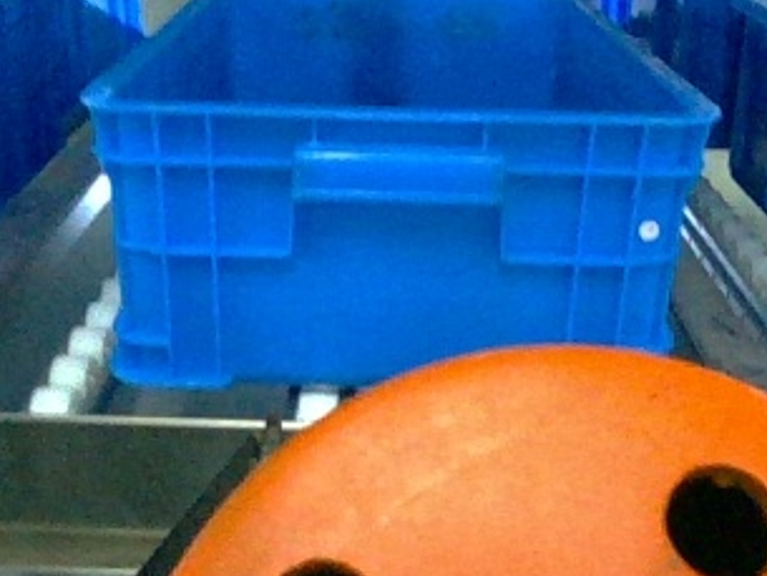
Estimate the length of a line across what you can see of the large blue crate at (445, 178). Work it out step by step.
Physical size: about 29.4 cm
Edge pixels: (113, 184), (696, 174)
Size in the image = sqrt((696 - 113)^2 + (184 - 174)^2) = 583 px
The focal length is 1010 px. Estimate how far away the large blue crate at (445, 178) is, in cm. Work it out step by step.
Depth = focal length * physical size / size in the image = 1010 * 29.4 / 583 = 50.9 cm
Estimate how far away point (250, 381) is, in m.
0.566
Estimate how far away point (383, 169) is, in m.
0.495
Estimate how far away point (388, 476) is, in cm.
7.5
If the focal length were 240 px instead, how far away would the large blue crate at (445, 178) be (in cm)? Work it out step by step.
Depth = focal length * physical size / size in the image = 240 * 29.4 / 583 = 12.1 cm
